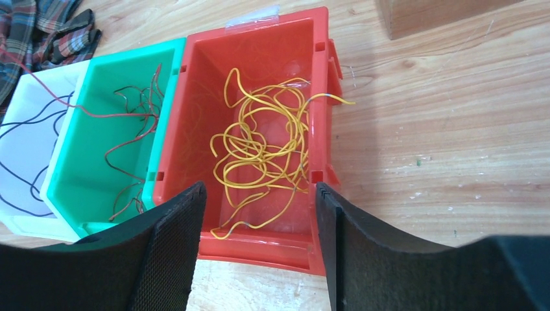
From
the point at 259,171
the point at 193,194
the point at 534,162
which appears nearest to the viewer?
the point at 193,194

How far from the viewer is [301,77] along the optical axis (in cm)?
26.0

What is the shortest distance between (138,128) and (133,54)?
0.094 metres

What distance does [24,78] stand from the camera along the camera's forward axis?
12.76 inches

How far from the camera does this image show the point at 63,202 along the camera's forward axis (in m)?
0.247

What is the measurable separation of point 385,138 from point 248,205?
130 mm

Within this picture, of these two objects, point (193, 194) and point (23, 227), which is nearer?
point (193, 194)

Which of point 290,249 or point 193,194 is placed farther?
point 290,249

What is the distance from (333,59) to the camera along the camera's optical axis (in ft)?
0.607

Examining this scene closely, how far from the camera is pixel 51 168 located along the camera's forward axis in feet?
0.821

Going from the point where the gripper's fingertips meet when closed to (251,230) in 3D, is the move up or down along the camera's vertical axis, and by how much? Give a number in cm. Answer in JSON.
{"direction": "down", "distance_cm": 3.9}

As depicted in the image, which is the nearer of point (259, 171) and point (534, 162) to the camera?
point (534, 162)

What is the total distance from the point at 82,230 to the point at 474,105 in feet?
1.165

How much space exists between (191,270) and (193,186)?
3.8 centimetres

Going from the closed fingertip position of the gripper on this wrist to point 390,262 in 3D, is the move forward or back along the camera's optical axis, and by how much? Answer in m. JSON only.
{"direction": "back", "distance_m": 0.091}

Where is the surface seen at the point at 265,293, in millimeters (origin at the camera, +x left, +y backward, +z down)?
(5, -225, 113)

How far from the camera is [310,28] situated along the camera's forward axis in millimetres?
203

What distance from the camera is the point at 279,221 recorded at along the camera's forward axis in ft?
0.773

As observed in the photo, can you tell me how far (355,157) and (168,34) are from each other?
0.995ft

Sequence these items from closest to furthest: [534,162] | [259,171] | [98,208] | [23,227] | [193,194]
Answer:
1. [193,194]
2. [534,162]
3. [259,171]
4. [98,208]
5. [23,227]

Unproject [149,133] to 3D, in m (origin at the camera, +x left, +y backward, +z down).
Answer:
(0.143, -0.324, -0.023)

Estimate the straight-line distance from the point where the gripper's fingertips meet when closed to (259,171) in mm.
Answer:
107

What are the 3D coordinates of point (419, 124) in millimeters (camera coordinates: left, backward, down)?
(-117, -221, -23)

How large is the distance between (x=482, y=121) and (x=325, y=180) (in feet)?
0.457

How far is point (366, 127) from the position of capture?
0.774 ft

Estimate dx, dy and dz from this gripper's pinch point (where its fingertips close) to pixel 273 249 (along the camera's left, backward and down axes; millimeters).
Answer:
(-7, -43, 46)

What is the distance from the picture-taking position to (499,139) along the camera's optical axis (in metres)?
0.198
